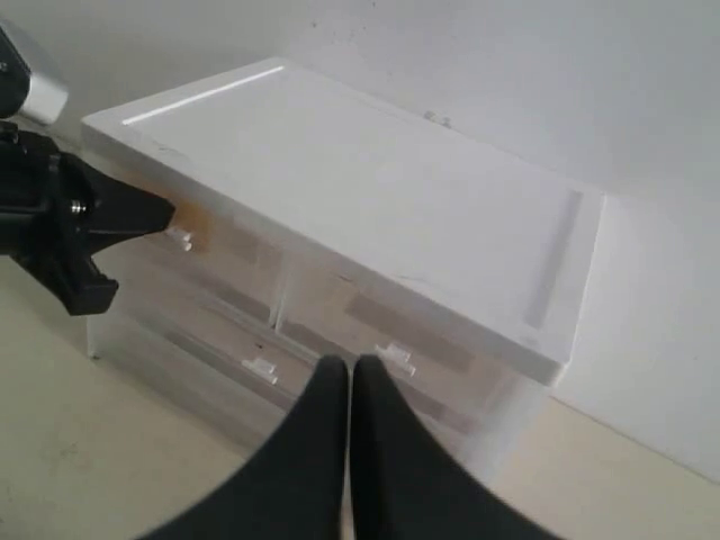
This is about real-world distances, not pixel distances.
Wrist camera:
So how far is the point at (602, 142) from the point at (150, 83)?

about 52.3 cm

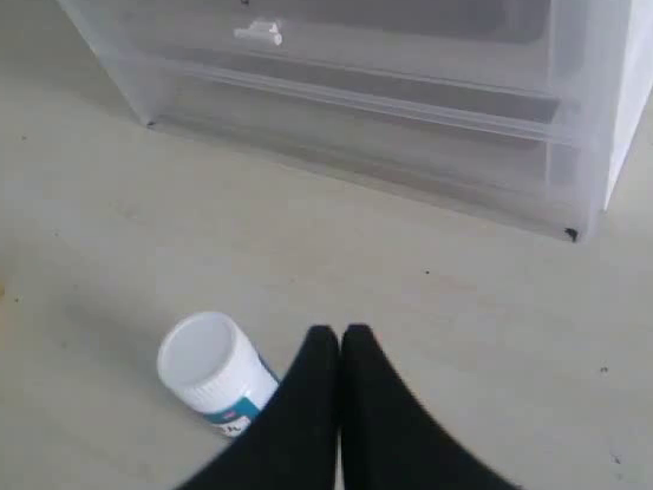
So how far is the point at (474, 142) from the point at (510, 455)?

about 15.6 cm

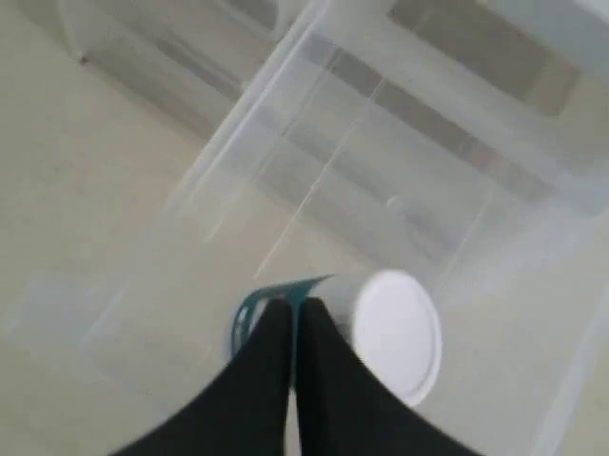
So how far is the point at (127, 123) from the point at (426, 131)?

about 24.5 cm

